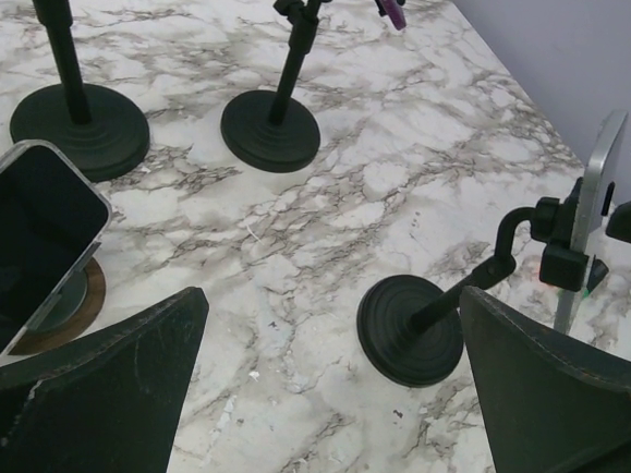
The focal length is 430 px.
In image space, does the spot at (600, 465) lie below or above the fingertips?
below
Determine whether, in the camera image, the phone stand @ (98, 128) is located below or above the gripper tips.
above
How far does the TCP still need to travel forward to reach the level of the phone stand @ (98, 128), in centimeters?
about 25.1 centimeters
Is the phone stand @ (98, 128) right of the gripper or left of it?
left
